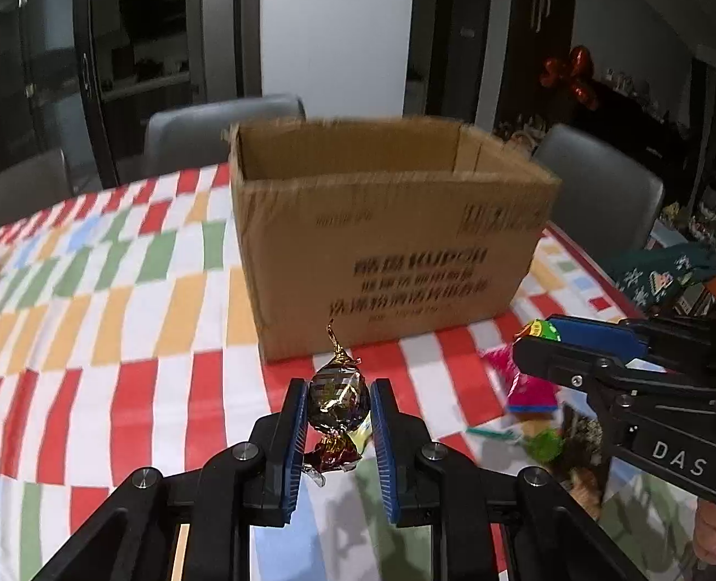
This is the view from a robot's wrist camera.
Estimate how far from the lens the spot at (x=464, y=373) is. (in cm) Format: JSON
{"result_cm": 27}
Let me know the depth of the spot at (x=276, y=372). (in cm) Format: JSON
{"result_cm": 26}
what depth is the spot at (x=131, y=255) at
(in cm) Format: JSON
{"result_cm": 36}
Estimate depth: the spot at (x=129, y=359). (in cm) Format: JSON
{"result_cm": 25}
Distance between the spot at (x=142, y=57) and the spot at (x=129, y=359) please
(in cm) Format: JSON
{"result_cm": 371}
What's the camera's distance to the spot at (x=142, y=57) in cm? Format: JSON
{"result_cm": 225}
